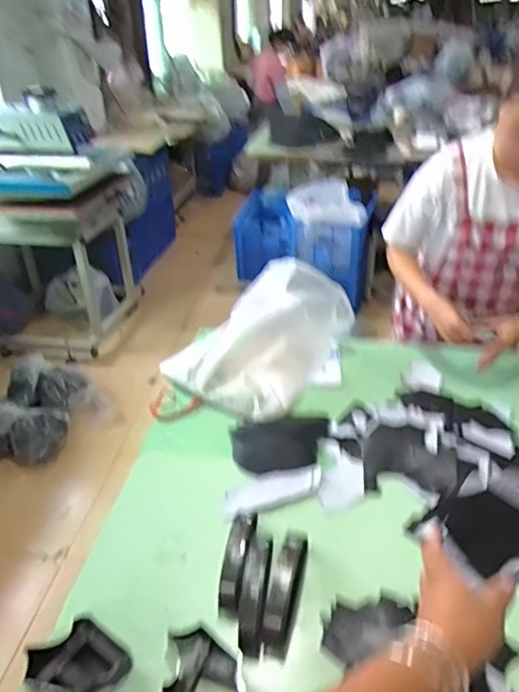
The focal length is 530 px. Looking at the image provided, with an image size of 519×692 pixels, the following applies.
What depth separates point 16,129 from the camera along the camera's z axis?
85.51 inches

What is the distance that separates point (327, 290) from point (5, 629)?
134.1cm

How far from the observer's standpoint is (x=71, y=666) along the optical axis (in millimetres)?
732

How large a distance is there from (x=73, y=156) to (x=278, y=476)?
6.123 feet

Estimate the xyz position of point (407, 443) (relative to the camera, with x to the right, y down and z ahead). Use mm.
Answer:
(310, 204, 1096)

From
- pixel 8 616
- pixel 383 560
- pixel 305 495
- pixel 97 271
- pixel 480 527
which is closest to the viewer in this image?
pixel 480 527

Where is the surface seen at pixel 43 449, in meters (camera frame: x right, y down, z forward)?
(-0.810, 0.388, 1.979)

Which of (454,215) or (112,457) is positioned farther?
(112,457)

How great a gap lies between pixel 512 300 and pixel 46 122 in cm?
199.2

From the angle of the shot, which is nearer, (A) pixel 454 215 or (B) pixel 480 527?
(B) pixel 480 527

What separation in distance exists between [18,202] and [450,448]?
6.029 ft

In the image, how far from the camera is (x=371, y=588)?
2.794 feet

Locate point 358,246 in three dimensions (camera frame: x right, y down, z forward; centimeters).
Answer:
(51.6, -51.8, 272.5)

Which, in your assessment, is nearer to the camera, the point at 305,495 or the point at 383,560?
the point at 383,560

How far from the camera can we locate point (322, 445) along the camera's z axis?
1.13 meters

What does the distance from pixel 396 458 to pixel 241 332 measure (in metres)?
0.48

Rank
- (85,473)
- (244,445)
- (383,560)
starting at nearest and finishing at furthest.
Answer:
(383,560) → (244,445) → (85,473)

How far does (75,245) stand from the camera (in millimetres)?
2464

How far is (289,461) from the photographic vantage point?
1.09 metres

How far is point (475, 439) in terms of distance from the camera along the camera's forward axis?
3.634ft

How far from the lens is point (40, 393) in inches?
87.70

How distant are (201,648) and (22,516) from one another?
4.292 ft

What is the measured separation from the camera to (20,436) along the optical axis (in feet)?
6.66
